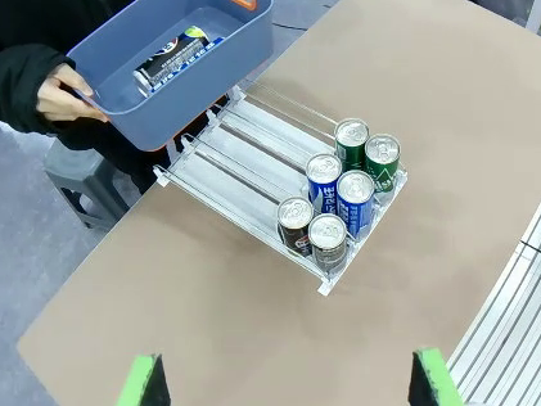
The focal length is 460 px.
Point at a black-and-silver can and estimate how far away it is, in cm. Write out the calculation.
Position in the image: (327, 231)
Endpoints: (311, 243), (346, 243)
Size in pixels = 346 - 311 = 35 px
Physical size ≈ 4.7 cm
Depth = focal length * physical size / size in pixels = 460 * 4.7 / 35 = 61.8 cm
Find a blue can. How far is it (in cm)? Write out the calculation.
Position in the image: (355, 186)
Endpoints: (338, 204), (372, 204)
Size in pixels = 372 - 338 = 34 px
Physical size ≈ 4.6 cm
Depth = focal length * physical size / size in pixels = 460 * 4.6 / 34 = 62.2 cm
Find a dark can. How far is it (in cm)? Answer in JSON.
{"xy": [294, 213], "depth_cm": 64.1}
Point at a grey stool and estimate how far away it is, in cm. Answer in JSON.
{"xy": [77, 174], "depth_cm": 145.5}
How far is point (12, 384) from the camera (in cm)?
157.2
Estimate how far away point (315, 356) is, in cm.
67.6
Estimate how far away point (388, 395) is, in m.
0.638
